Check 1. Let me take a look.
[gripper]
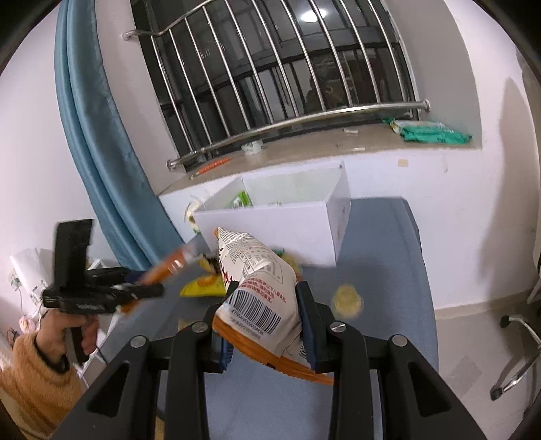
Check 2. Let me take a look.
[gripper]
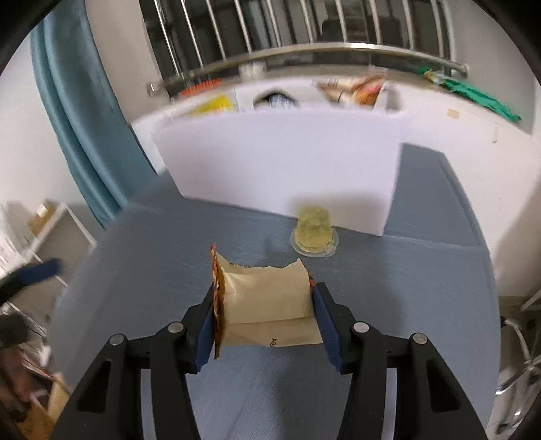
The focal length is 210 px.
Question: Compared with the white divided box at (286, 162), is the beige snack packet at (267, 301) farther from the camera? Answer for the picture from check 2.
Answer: No.

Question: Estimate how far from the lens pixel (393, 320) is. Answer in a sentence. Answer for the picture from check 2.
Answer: It's 5.0 inches away.

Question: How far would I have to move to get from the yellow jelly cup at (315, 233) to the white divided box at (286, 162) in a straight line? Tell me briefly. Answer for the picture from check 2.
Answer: About 2.6 inches.

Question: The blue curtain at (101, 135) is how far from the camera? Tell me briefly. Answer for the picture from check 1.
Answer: Estimated at 20.6 inches.

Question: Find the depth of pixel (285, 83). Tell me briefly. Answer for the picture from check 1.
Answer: Looks like 29.4 inches.

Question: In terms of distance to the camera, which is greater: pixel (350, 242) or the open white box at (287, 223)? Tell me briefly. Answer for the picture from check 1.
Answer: Pixel (350, 242).

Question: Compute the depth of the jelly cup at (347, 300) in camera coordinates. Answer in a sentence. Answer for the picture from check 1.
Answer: I'd say 9.7 inches.

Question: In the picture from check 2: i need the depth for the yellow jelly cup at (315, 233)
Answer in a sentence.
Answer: That's 7.3 inches.

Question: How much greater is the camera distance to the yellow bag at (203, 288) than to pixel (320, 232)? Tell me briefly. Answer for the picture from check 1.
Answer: 1.9 inches farther.

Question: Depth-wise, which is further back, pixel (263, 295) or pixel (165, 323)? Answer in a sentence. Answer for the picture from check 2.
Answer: I'd go with pixel (165, 323).

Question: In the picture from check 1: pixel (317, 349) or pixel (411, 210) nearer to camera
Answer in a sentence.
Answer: Pixel (317, 349) is closer.

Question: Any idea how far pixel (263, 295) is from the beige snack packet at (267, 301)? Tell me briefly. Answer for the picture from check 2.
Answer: Around 0.2 inches.

